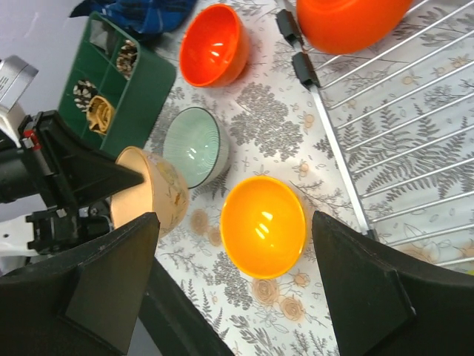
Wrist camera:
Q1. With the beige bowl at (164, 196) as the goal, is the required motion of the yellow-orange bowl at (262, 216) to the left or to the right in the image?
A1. left

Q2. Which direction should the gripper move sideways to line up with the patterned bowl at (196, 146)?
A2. left

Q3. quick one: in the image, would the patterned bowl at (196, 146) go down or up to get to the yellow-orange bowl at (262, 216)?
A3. down

